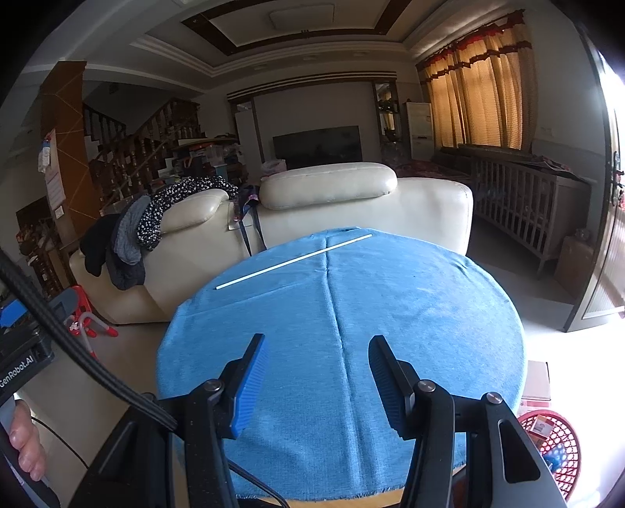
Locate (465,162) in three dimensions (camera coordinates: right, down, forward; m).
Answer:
(2.031, -1.530, 2.545)

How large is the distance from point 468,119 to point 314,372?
3864mm

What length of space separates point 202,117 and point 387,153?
3931 millimetres

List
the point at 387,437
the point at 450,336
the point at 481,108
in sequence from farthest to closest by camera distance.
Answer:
the point at 481,108
the point at 450,336
the point at 387,437

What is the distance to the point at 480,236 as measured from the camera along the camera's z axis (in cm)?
205.2

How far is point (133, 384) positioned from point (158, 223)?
1015 millimetres

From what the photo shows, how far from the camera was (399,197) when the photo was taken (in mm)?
852

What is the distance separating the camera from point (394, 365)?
0.288 feet

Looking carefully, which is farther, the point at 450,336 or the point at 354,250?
the point at 354,250

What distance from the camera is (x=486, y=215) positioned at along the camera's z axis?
1.98 metres

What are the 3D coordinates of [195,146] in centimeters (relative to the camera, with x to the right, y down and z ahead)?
(-178.0, -187.8, 281.8)

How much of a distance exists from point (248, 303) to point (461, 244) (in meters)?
0.90

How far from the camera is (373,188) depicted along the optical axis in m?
0.82

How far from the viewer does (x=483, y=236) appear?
2051mm

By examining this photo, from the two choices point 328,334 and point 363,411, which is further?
point 328,334

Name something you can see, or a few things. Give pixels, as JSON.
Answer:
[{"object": "red plastic mesh basket", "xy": [563, 430]}]

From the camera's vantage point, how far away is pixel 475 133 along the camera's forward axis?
240.5 cm

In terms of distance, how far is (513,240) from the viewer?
1.77m
